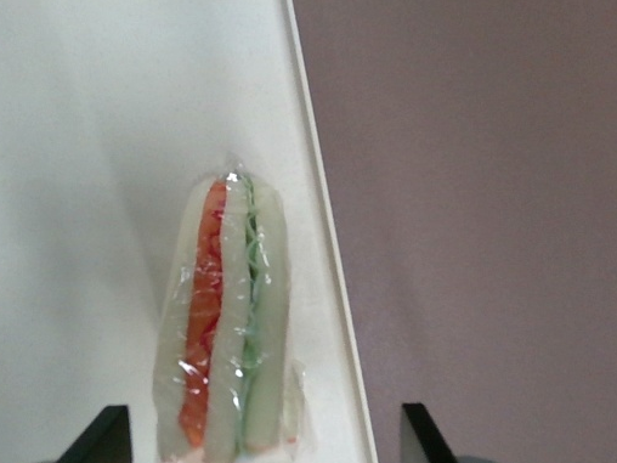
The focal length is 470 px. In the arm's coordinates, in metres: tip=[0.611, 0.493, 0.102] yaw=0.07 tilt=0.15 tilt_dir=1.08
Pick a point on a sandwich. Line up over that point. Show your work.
Sandwich: pixel (227, 334)
Going straight down, the gripper lands at: (269, 381)
Gap right in the picture ≈ -0.016 m
Gap up in the picture ≈ 0.020 m
Picture right, in the arm's axes = (cos(yaw), sin(yaw)) = (cos(0.07), sin(0.07)) = (0.998, 0.070)
Picture up, in the arm's axes = (-sin(yaw), cos(yaw)) = (-0.070, 0.998)
Move = gap right * picture right + gap up * picture up = -0.016 * (0.998, 0.070) + 0.020 * (-0.070, 0.998) = (-0.017, 0.019) m
Target = tip + move = (0.611, 0.493) + (-0.017, 0.019) = (0.594, 0.512) m
Length of the move = sqrt((-0.017)^2 + 0.019^2) = 0.025 m
Lined up before moving (within 0.02 m)? 0.025 >= 0.02, so no
